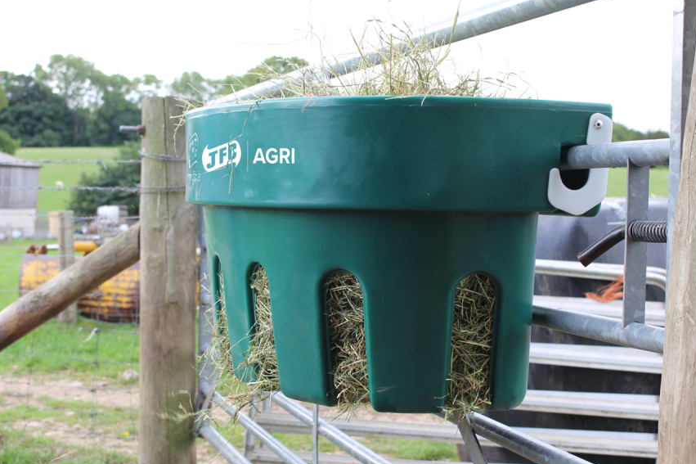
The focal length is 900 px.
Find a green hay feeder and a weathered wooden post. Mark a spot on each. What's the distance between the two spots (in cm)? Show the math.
Green hay feeder: pixel (383, 227), depth: about 131.5 cm
Weathered wooden post: pixel (165, 299), depth: about 280.2 cm
Offset in the image plane: about 65.0 cm
Depth offset = 280.2 - 131.5 = 148.7 cm
Straight-line distance = sqrt(offset in the image plane^2 + depth offset^2) = sqrt(65.0^2 + 148.7^2) = 162.3 cm
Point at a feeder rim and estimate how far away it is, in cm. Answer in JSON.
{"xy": [400, 102], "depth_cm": 128.2}
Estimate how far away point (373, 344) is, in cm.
135.3
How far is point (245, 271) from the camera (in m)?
1.475
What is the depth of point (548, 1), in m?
1.415
